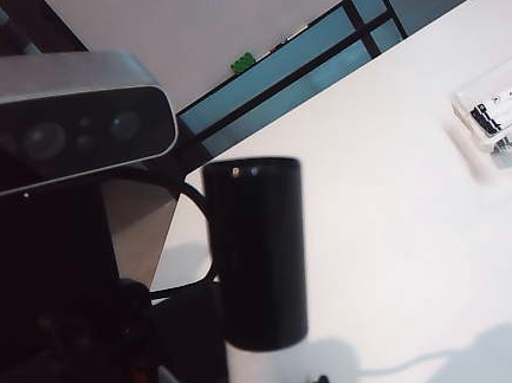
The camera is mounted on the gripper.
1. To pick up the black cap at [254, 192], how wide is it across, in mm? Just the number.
14
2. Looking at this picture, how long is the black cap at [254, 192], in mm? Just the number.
30
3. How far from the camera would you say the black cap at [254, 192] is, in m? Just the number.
0.080
